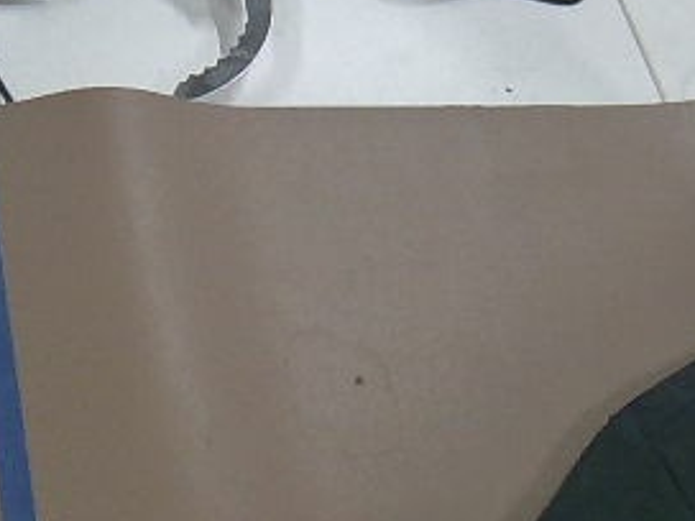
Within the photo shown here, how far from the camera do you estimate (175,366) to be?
387mm

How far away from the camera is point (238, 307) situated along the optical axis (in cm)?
40.6

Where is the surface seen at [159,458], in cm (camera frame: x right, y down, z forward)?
(-5.9, 6.2, 36.8)

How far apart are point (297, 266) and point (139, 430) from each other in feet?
0.289

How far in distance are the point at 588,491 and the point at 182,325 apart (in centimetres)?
15.0

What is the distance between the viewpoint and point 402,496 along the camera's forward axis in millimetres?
391

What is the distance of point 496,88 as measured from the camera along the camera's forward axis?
0.662 meters

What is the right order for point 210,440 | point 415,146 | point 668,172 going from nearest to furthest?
point 210,440
point 415,146
point 668,172

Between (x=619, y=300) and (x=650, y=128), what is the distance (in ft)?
0.305

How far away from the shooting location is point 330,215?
441 millimetres

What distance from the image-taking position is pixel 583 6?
0.722 metres

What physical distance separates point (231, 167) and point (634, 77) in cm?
34.7

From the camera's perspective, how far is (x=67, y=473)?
35.5cm

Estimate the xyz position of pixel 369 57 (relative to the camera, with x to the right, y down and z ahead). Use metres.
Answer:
(0.011, -0.108, 0.642)

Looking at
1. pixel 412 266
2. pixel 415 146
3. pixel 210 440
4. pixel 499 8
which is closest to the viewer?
pixel 210 440

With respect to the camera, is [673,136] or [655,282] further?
[673,136]

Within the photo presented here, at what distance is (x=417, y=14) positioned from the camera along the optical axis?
2.203 feet

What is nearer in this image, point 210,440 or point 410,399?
point 210,440

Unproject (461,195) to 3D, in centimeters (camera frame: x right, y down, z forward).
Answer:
(4.4, -2.5, 46.7)

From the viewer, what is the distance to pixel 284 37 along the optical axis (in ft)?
2.060

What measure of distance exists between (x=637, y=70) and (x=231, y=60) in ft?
0.848

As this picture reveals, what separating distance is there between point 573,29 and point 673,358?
300 mm

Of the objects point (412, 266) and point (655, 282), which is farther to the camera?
point (655, 282)
